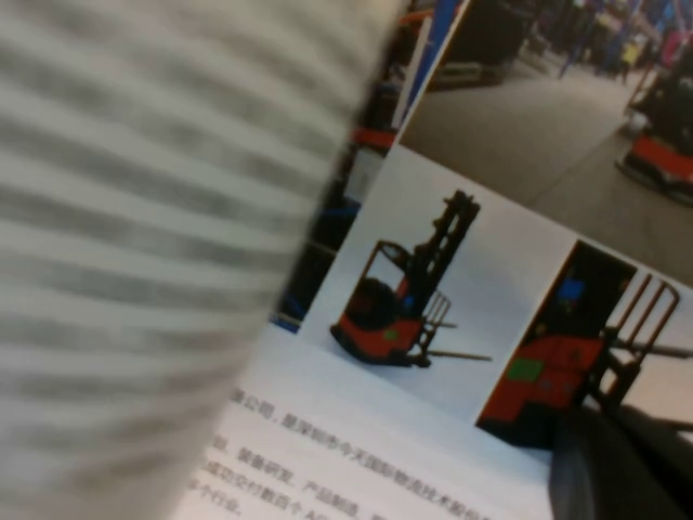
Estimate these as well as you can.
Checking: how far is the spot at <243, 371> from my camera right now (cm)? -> About 13 cm
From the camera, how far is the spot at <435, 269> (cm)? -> About 13 cm
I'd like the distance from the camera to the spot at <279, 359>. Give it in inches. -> About 5 in
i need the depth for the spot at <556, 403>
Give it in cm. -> About 12 cm
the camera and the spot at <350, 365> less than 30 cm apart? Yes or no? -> Yes
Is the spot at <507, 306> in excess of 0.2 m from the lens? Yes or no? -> No
